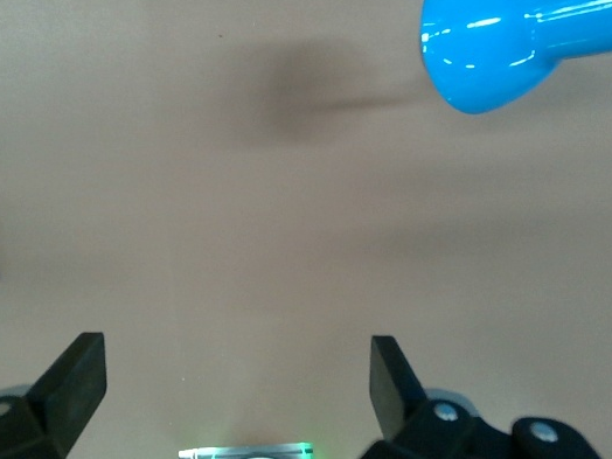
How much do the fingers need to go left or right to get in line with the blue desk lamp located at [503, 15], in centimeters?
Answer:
16.0 cm right
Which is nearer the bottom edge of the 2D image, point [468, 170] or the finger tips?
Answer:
the finger tips
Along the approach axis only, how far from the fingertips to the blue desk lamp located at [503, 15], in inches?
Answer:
5.4 in
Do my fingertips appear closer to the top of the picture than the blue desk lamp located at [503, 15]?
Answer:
no
